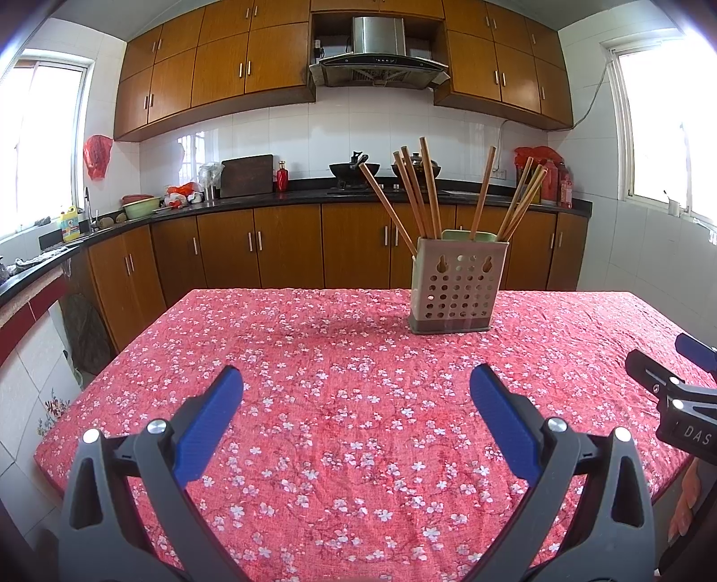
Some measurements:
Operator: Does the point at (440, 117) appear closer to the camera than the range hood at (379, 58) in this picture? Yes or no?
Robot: No.
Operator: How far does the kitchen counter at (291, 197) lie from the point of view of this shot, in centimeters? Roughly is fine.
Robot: Roughly 143 centimeters.
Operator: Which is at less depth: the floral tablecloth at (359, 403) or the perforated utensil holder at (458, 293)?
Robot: The floral tablecloth.
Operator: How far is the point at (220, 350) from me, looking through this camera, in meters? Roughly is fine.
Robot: Roughly 0.35 meters.
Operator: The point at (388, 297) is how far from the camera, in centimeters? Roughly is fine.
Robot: Roughly 51 centimeters.
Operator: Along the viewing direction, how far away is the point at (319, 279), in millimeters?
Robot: Roughly 1582 millimeters.
